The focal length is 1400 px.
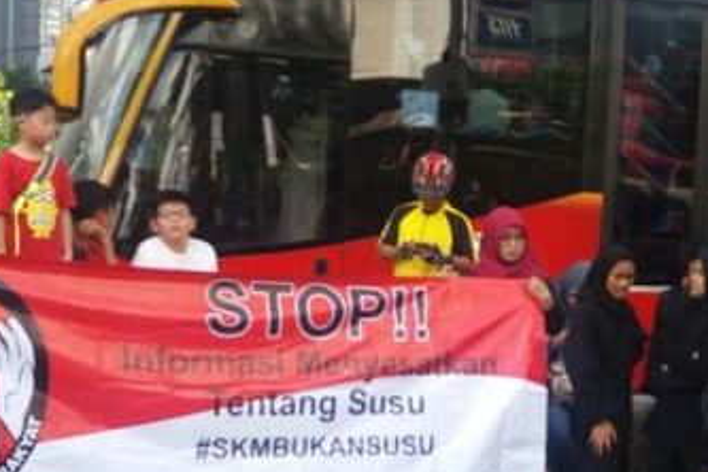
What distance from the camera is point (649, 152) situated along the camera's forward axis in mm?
9407

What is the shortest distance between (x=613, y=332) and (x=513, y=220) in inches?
36.8

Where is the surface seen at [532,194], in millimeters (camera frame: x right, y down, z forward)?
(1152, -266, 9034)

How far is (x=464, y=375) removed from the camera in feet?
21.9

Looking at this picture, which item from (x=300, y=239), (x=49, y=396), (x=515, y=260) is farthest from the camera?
(x=300, y=239)

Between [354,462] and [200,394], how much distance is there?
0.79m

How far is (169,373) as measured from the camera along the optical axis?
20.3ft

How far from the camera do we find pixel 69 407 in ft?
19.7

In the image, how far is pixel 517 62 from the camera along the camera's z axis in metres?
9.10

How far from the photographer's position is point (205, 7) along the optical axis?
8.20 meters

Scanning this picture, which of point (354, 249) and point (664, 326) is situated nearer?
point (664, 326)

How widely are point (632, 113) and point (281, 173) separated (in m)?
2.49

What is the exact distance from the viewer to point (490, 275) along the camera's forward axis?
283 inches

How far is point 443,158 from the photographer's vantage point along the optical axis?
25.7 feet

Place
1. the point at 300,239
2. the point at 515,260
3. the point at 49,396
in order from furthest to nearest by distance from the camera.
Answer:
the point at 300,239
the point at 515,260
the point at 49,396

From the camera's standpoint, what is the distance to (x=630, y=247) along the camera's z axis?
9226mm

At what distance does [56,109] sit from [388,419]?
8.26 ft

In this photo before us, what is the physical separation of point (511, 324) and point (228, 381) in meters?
1.44

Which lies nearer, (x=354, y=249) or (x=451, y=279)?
(x=451, y=279)

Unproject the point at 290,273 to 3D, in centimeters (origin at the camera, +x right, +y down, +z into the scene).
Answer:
(-38, 22, 839)

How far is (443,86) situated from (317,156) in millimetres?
959

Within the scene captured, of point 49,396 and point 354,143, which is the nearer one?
point 49,396

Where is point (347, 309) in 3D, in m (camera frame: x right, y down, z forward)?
(-0.03, 0.34, 6.52)
